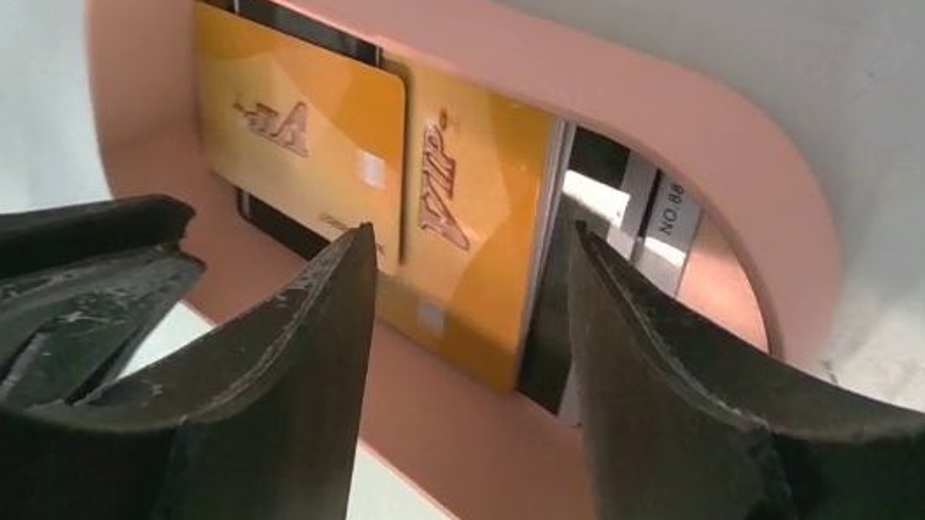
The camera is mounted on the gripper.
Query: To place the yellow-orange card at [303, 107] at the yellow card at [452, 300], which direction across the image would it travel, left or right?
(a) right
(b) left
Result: (a)
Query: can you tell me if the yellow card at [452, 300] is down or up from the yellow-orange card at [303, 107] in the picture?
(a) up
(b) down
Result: (b)
